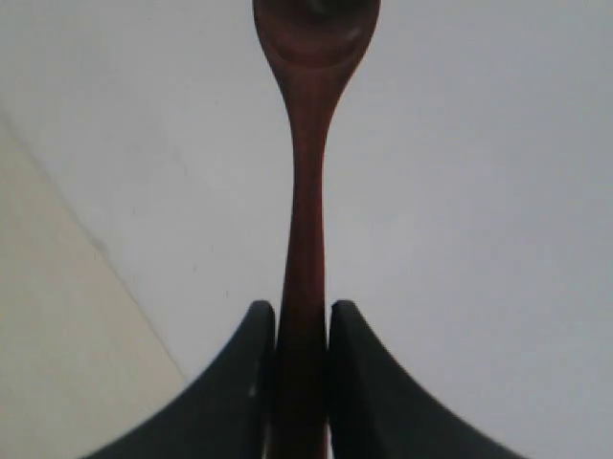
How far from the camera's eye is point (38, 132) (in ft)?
1.838

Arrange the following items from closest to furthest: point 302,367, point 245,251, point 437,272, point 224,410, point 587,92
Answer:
1. point 224,410
2. point 302,367
3. point 587,92
4. point 437,272
5. point 245,251

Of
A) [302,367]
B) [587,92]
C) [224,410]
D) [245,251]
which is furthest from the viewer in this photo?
[245,251]

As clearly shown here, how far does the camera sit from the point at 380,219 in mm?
509

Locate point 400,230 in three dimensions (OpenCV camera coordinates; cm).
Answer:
(10.3, 2.3, 50.7)

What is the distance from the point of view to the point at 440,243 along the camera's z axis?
0.500 meters

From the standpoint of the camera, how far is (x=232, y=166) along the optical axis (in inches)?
21.16

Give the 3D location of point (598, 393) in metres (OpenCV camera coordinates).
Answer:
(0.299, 0.188, 0.486)

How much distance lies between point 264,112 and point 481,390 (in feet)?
1.259

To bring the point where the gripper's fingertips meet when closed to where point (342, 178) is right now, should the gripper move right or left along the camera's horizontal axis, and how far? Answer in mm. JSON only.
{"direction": "right", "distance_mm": 41}

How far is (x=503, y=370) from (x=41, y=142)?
580mm

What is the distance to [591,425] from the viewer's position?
491 millimetres

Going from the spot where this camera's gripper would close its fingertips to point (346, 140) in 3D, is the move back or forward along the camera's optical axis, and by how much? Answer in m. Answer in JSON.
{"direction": "forward", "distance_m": 0.374}

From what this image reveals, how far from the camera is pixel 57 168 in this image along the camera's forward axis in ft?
1.857

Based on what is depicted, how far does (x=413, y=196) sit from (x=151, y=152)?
0.300 meters

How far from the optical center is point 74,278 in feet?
1.705

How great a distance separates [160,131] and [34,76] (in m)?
0.160

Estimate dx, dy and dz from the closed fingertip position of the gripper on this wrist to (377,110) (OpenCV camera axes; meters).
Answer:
(0.075, -0.133, 0.360)

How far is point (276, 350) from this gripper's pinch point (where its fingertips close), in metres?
0.019

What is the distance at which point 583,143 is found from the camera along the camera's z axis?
1.483 feet

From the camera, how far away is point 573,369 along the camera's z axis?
0.488m

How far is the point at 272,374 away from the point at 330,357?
1.3 cm

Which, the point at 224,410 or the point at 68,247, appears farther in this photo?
the point at 68,247

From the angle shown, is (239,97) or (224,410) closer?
(224,410)

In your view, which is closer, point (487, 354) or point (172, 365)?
point (487, 354)

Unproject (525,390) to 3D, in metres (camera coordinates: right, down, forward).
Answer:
(0.233, 0.191, 0.503)

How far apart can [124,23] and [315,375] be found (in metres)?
0.526
